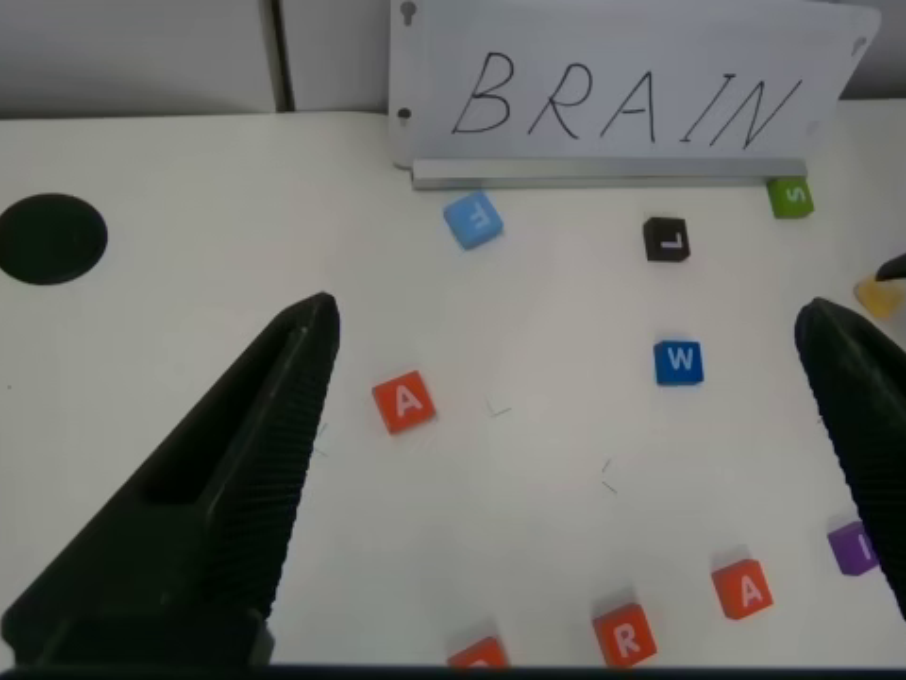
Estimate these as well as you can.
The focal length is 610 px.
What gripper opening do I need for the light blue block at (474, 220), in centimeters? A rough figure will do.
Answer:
3 cm
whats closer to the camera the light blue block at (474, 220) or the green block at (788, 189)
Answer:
the light blue block
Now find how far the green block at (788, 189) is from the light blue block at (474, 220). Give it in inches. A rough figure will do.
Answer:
11 in
